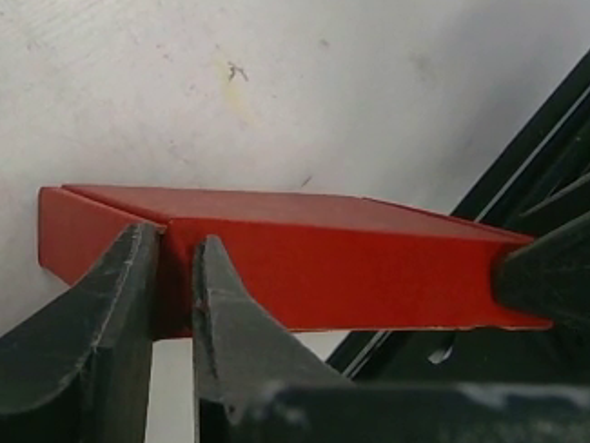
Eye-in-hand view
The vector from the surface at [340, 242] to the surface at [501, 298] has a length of 6 centimetres.
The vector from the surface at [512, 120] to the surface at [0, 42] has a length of 24 centimetres.
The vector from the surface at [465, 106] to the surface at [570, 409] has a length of 31 centimetres.
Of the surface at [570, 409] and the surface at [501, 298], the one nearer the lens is the surface at [570, 409].
